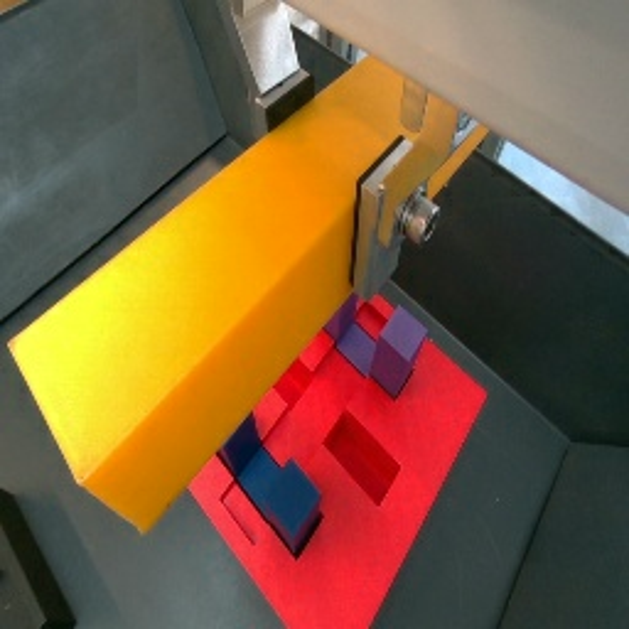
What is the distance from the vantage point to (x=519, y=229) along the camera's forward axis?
13.15 inches

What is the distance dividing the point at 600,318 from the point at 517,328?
2.90 inches

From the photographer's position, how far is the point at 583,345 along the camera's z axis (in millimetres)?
341

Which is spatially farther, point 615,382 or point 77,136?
point 77,136

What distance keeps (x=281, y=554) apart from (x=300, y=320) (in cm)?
23.2

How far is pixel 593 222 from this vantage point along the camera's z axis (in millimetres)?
565

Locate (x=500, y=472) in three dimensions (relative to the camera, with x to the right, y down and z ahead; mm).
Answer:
(195, 121, 385)

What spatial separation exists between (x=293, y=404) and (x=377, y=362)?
0.331ft

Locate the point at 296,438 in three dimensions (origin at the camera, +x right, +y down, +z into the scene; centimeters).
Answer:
(-1.0, 8.5, 35.1)

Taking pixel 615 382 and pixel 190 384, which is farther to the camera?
pixel 615 382

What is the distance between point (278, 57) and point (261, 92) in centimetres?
1.1

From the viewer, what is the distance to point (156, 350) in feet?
0.286

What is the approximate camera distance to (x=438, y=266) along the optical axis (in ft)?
1.366

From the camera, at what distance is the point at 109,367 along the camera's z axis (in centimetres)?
8.5

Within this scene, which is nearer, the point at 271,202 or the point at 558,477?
the point at 271,202

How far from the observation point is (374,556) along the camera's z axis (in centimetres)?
30.2

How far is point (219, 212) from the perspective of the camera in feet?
0.356

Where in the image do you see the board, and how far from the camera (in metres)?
(394, 468), 0.344 metres
